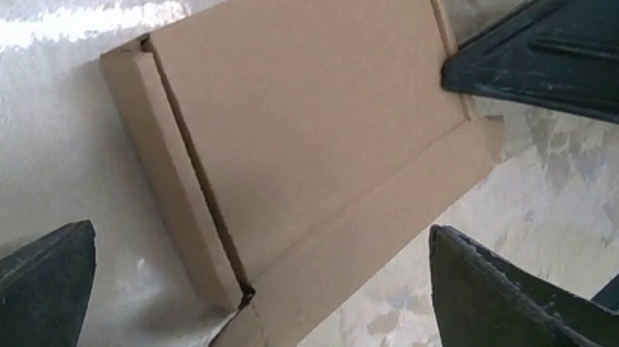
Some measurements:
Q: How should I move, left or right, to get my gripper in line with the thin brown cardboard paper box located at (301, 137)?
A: right
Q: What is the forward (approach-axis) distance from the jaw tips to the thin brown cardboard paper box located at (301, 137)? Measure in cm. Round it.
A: 5
